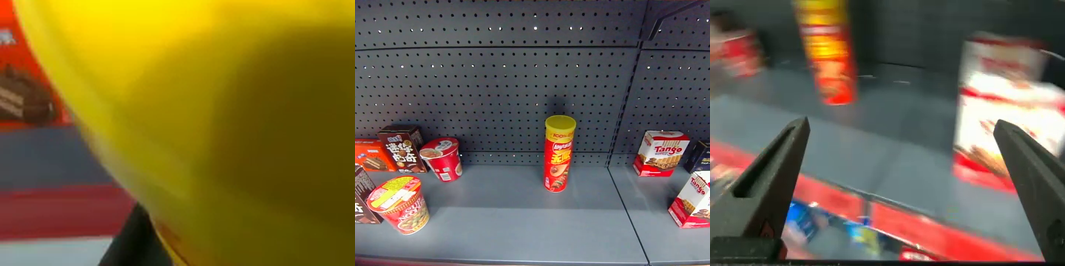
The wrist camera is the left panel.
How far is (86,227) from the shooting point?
373mm

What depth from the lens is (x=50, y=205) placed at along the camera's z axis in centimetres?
37.5

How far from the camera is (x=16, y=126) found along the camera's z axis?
405mm

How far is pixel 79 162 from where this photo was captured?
38.0 cm

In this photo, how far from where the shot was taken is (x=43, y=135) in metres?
0.399

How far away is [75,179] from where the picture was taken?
1.220 ft
